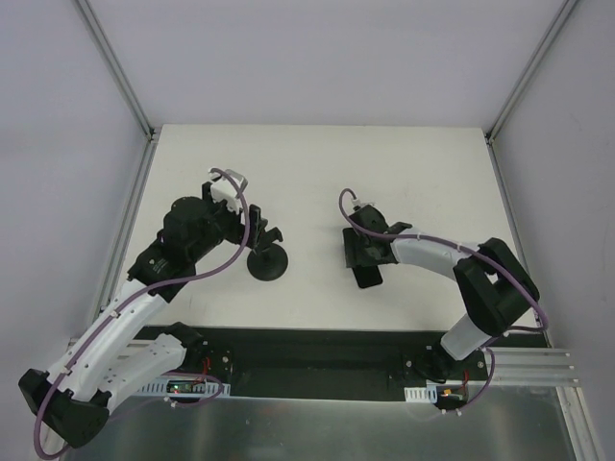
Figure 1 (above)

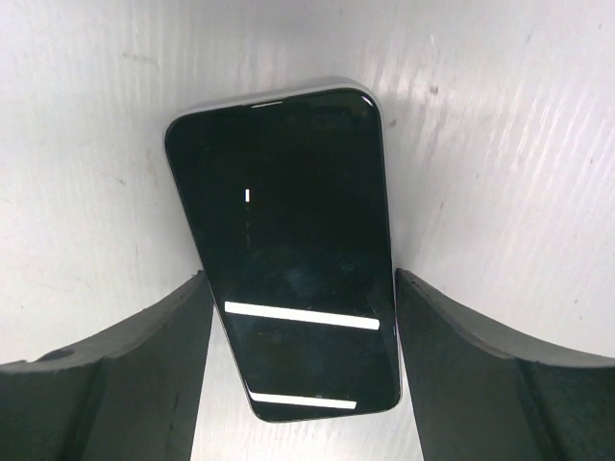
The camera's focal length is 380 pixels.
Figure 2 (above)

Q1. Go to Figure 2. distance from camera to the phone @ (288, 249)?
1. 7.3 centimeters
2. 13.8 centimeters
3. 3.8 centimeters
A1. 2

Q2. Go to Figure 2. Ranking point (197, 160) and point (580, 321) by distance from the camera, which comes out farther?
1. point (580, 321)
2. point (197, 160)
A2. 1

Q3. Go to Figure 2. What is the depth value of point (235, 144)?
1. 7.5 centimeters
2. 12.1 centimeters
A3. 2

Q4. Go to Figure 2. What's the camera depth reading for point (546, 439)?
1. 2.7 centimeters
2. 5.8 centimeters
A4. 2

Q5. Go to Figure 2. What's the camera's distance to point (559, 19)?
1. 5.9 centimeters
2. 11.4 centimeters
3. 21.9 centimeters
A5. 2

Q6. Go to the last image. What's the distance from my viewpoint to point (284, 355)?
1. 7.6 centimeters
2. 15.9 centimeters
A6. 2

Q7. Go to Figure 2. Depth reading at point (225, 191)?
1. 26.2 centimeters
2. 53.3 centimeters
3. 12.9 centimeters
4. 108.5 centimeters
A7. 3

